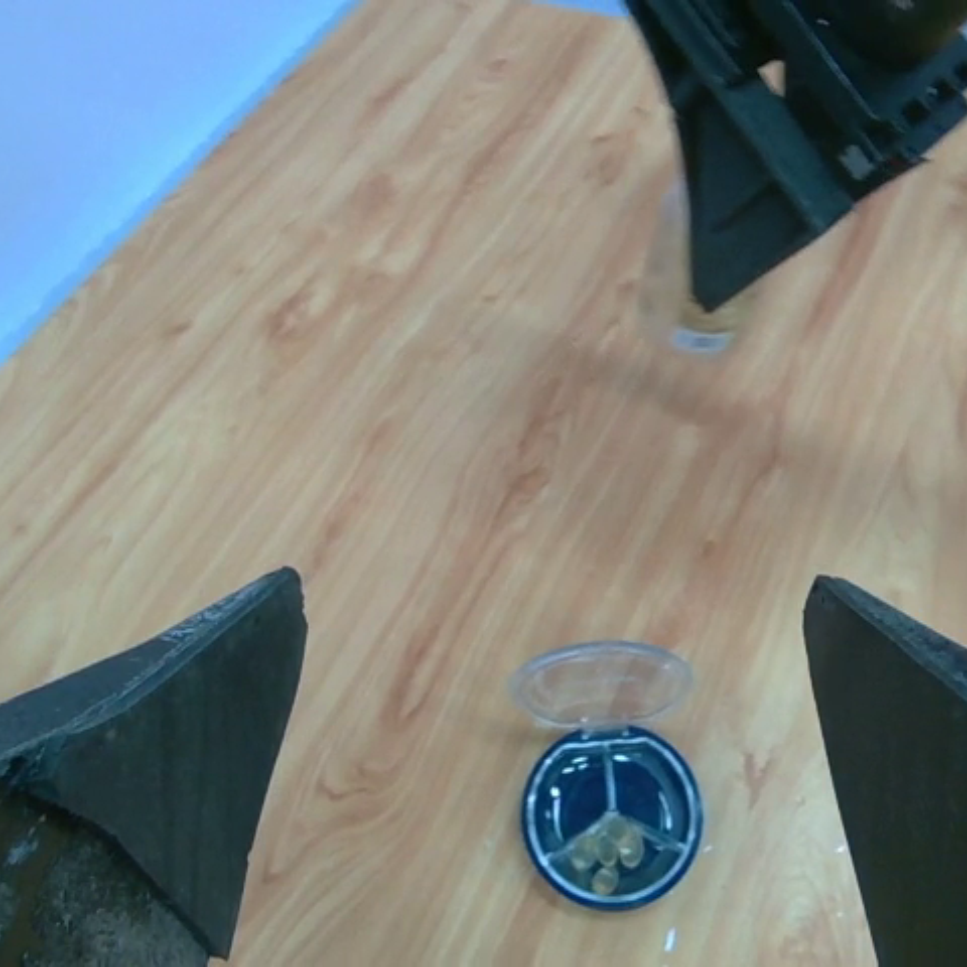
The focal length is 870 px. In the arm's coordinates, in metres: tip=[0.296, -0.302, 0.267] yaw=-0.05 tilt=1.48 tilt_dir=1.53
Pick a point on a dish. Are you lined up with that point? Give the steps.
Dish: at (615, 816)
Going straight down, the gripper lands at: (627, 864)
Error right in the image ~ -0.004 m
Error up in the image ~ 0.019 m
Image right, in the arm's axes = (cos(yaw), sin(yaw)) = (cos(-0.05), sin(-0.05)) = (0.999, -0.050)
Image up, in the arm's axes = (-sin(yaw), cos(yaw)) = (0.050, 0.999)
Move = error right * image right + error up * image up = -0.004 * (0.999, -0.050) + 0.019 * (0.050, 0.999) = (-0.003, 0.019) m
Target = tip + move = (0.296, -0.302) + (-0.003, 0.019) = (0.293, -0.283) m
Distance to move = sqrt((-0.003)**2 + 0.019**2) = 0.019 m
Lined up (within 0.02 m)? 0.019 < 0.02, so yes
